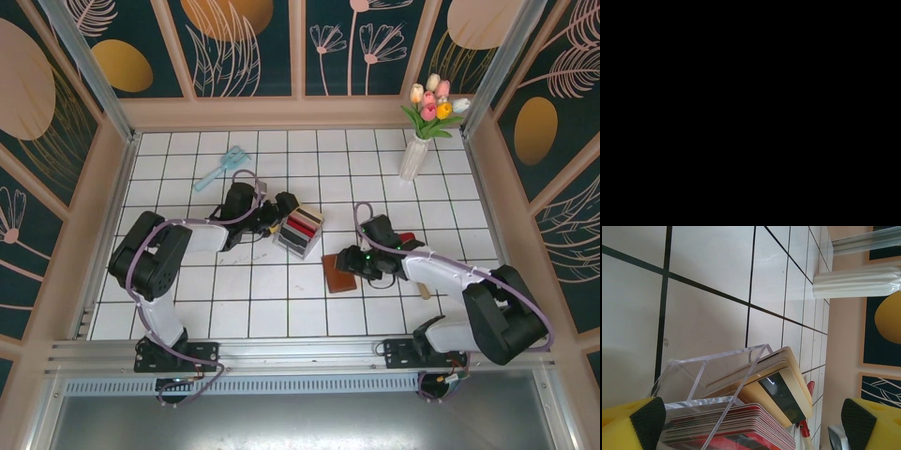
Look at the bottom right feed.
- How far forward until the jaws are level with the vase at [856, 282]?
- That'd be 0.318 m.
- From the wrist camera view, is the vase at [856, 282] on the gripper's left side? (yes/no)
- No.
